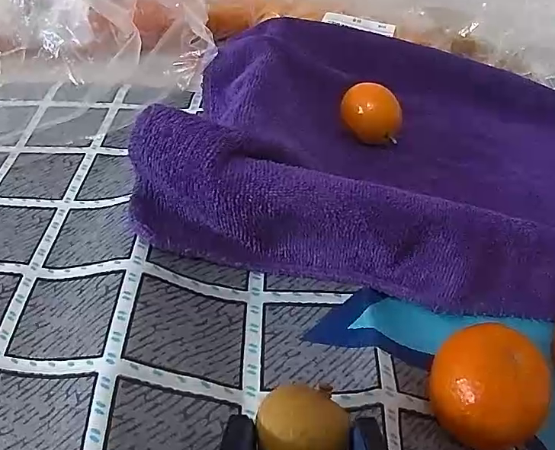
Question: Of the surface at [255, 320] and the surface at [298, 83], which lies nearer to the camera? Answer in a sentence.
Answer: Of the surface at [255, 320] and the surface at [298, 83], nearest the camera position is the surface at [255, 320].

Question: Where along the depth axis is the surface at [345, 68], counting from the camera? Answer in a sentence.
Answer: From where the picture was taken, the surface at [345, 68] is about 295 mm away.

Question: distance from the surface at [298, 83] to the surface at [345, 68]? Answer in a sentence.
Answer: The surface at [298, 83] and the surface at [345, 68] sit about 70 mm from each other.

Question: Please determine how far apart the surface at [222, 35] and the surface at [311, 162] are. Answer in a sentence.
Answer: Measured point to point, the surface at [222, 35] and the surface at [311, 162] are 234 mm apart.

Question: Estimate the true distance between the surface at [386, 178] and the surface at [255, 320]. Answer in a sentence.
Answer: The actual distance between the surface at [386, 178] and the surface at [255, 320] is close to 103 mm.

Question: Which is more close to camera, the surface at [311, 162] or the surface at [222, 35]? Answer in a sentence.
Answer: Between the surface at [311, 162] and the surface at [222, 35], the one closer to the camera is the surface at [311, 162].

